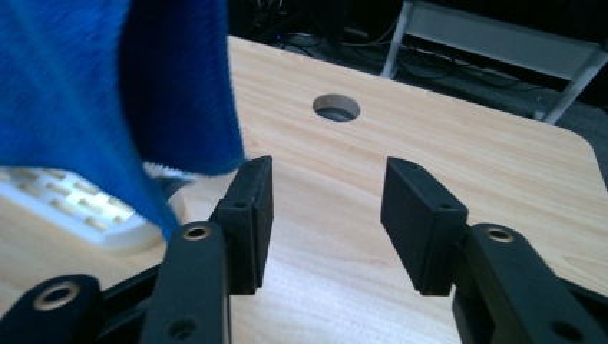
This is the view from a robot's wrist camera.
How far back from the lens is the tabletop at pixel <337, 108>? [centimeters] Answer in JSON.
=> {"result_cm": 33.3}
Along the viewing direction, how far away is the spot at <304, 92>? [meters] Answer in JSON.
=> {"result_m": 0.338}
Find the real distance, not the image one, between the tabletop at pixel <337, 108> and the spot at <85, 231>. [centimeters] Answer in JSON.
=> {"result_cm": 24.6}
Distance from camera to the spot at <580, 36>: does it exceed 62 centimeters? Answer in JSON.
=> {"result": true}
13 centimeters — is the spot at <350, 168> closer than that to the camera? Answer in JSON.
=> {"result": false}
